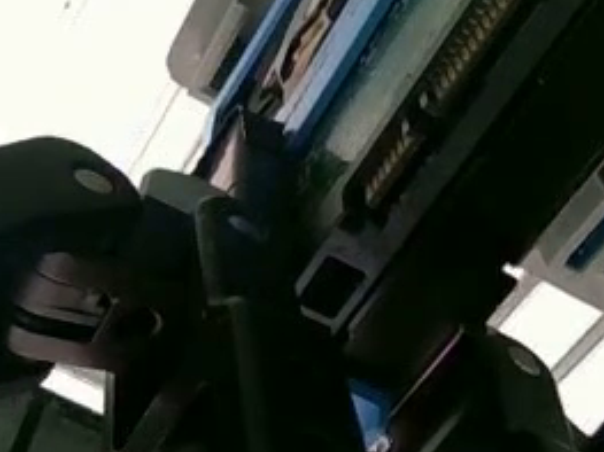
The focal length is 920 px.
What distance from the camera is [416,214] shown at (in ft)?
0.38

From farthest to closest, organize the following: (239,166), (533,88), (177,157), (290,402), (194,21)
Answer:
(177,157) → (194,21) → (239,166) → (533,88) → (290,402)

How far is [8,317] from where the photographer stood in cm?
10.2

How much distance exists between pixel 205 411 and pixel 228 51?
0.23m

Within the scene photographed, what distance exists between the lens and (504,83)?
109 millimetres

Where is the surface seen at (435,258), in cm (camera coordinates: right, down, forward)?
(1.7, 0.4, 11.9)

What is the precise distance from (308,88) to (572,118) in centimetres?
5.9

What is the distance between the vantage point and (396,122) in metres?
0.12

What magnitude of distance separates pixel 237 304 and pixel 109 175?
0.03 meters

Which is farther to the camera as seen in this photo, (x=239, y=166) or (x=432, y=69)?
(x=239, y=166)

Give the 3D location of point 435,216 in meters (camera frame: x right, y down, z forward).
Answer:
(0.017, -0.001, 0.117)

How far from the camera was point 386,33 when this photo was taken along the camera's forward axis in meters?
0.14

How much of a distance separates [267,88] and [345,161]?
0.233 feet

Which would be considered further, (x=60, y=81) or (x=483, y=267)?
(x=60, y=81)

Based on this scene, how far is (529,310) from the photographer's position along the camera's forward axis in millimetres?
372

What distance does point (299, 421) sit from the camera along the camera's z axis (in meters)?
0.08

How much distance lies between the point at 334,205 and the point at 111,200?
31mm

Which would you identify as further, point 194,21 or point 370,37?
point 194,21

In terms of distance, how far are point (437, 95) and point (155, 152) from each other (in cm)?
23.9

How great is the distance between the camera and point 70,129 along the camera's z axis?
33.6 centimetres

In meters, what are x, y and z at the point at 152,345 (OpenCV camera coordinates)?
(-0.018, 0.015, 0.111)

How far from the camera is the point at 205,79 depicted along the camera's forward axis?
0.31 metres

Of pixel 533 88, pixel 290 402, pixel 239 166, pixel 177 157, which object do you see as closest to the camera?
pixel 290 402
